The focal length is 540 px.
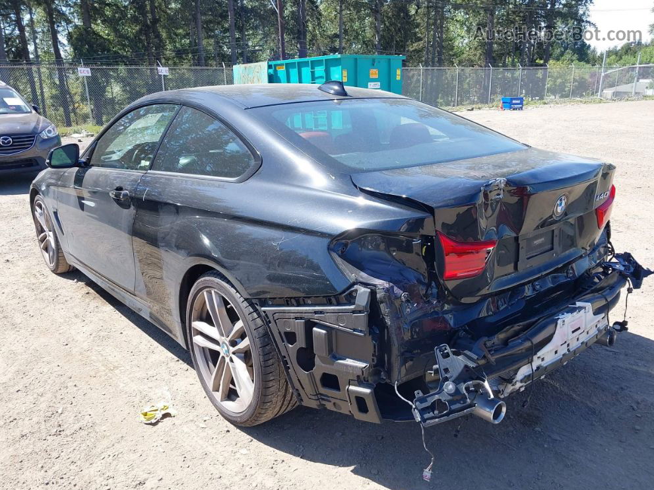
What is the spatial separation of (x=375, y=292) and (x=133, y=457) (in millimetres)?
1544

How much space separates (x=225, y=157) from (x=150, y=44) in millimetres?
42147

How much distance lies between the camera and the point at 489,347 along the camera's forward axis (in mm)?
2152

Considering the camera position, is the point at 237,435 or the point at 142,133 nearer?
the point at 237,435

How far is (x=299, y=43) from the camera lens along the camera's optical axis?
32461mm

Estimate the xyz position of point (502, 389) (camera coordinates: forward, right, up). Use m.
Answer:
(2.21, 0.72, -0.59)

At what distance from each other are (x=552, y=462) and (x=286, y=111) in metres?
2.18

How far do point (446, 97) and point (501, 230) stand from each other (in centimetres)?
3194

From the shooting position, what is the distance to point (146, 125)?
3.57 m

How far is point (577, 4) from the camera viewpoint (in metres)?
51.6

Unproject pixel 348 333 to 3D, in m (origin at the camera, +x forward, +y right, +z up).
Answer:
(2.08, 0.08, -0.34)

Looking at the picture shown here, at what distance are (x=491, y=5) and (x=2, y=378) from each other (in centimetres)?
5488

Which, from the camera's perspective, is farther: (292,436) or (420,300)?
(292,436)

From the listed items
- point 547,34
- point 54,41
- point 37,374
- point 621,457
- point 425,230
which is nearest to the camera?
point 425,230

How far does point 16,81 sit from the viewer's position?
2196 cm

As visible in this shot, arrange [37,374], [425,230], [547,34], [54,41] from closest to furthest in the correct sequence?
[425,230] → [37,374] → [54,41] → [547,34]

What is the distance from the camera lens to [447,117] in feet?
11.6

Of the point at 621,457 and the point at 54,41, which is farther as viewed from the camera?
the point at 54,41

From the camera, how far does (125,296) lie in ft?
12.1

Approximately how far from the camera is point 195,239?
2741 millimetres

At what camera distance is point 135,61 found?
39231 mm

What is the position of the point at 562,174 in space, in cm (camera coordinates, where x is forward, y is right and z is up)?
(242, 105, 31)

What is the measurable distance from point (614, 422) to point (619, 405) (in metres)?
0.18
